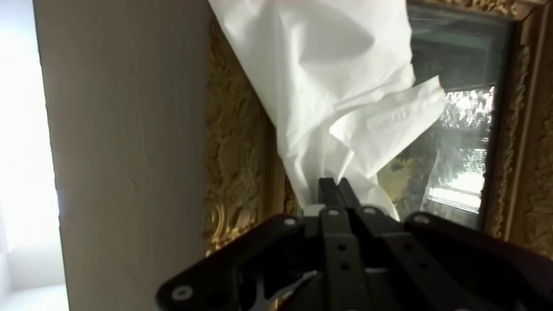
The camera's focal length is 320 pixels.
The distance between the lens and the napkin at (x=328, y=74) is 164 millimeters.
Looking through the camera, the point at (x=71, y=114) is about 194 millimeters away.
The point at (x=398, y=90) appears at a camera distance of 178 millimeters.
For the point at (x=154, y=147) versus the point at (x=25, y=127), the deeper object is the point at (x=25, y=127).
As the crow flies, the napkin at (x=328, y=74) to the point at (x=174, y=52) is 101 millimeters.
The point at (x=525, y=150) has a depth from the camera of 253 millimeters.
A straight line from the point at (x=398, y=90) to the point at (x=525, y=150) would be 154 millimeters long.
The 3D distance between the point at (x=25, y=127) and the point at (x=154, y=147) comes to 1774 millimeters.
